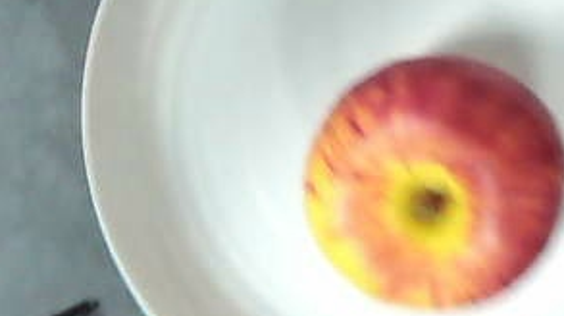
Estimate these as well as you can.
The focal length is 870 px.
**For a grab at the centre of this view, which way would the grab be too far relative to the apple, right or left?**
left

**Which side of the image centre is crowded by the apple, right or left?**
right

